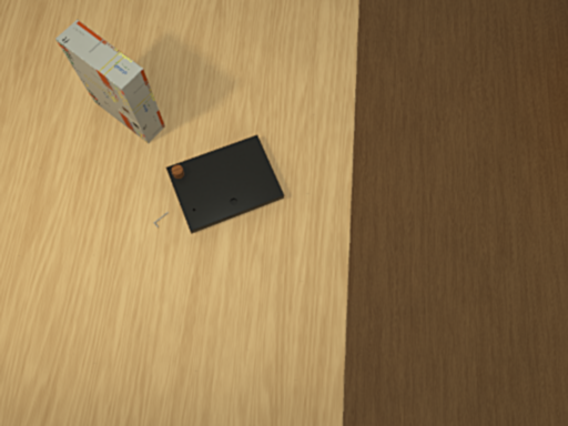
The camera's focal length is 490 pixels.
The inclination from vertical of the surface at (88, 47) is 90 degrees.
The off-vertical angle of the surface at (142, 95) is 0 degrees.
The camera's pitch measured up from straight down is 18 degrees.
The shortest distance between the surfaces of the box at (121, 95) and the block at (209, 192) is 7.2cm.
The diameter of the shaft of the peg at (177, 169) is 2.1cm.
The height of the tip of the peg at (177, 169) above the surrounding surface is 2.1cm.
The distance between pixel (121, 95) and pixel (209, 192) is 23.9cm.
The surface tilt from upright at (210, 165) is 90 degrees.
